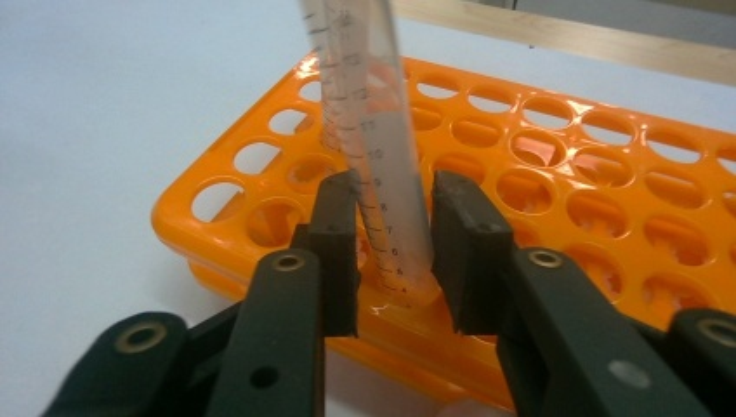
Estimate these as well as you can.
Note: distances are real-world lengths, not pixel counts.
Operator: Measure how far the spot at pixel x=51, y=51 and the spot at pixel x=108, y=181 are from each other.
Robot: approx. 16.5 cm
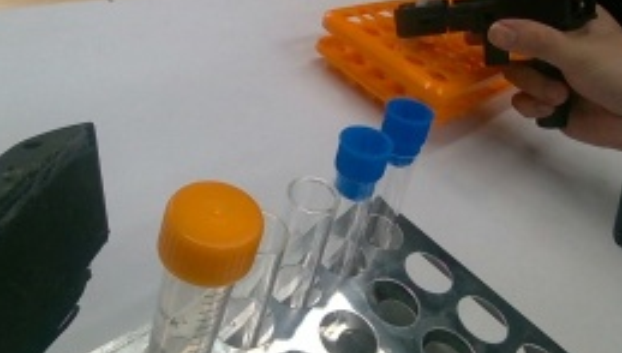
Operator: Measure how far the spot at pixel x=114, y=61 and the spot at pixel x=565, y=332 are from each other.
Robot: approx. 33.5 cm
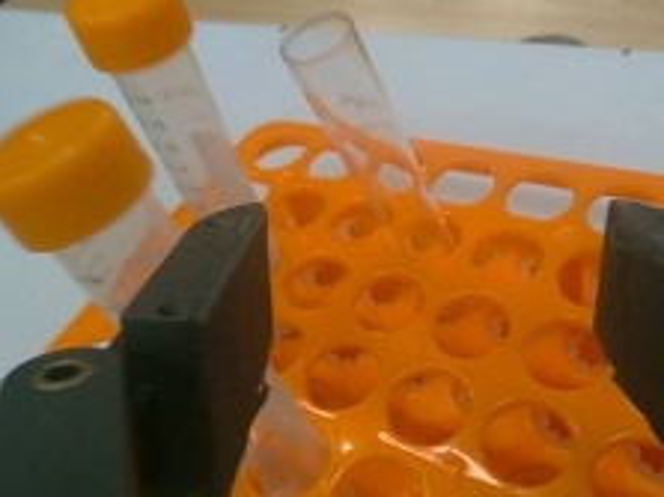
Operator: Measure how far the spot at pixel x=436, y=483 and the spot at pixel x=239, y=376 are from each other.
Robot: approx. 6.2 cm
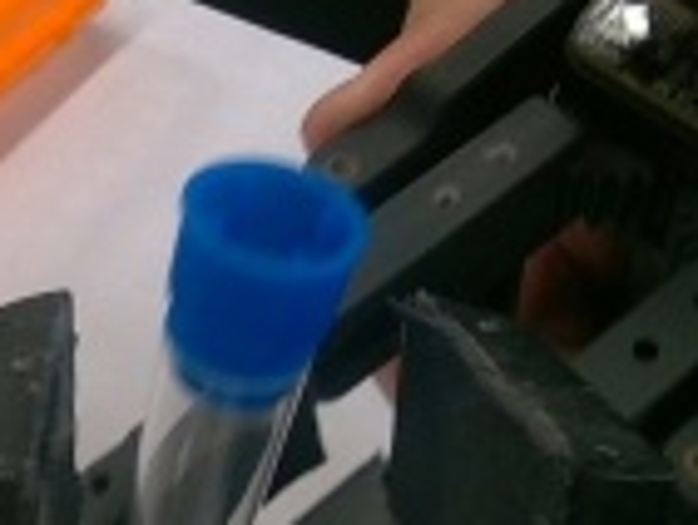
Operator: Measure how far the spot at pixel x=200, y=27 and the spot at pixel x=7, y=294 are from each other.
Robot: approx. 20.3 cm
